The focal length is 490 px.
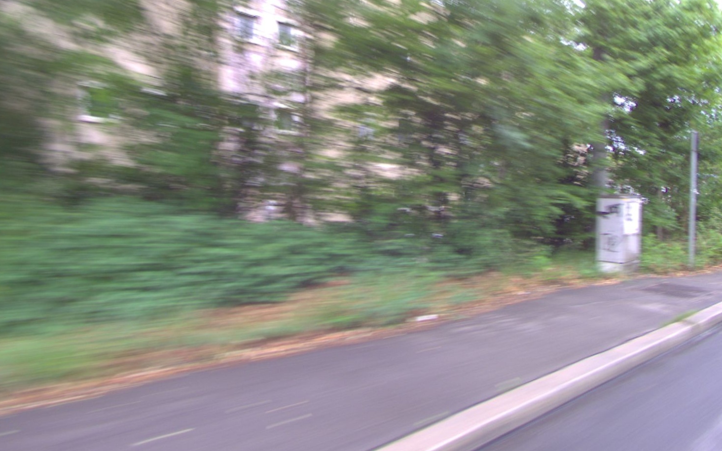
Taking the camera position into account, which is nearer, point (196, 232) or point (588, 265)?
point (196, 232)

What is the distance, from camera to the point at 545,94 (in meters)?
8.12

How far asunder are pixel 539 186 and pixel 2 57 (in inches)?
373

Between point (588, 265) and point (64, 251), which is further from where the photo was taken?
point (588, 265)

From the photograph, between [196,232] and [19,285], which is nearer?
[19,285]

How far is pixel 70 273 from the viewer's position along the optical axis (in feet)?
15.4

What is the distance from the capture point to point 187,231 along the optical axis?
5.69 meters

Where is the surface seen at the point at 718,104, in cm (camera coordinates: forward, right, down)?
(1536, 1151, -374)

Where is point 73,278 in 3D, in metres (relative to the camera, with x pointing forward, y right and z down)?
(4.61, -2.65, 0.47)

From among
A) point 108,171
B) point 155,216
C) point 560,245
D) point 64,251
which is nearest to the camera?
point 64,251

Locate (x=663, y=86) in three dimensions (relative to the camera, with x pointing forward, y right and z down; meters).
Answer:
(9.54, 6.04, -2.67)

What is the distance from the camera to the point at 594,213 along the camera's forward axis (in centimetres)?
1053

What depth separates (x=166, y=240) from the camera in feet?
16.9

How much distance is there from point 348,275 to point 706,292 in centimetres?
577

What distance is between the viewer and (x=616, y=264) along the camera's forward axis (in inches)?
342

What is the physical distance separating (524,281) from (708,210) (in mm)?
12744

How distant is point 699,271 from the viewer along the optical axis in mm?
10002

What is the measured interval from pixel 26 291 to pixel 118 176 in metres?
3.23

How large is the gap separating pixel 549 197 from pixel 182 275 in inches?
325

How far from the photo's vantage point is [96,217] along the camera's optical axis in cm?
516

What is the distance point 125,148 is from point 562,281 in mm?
7076

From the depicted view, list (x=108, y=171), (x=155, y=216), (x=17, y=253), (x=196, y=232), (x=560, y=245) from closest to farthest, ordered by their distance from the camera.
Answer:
(x=17, y=253) < (x=196, y=232) < (x=155, y=216) < (x=108, y=171) < (x=560, y=245)

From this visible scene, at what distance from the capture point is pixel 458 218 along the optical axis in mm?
7954
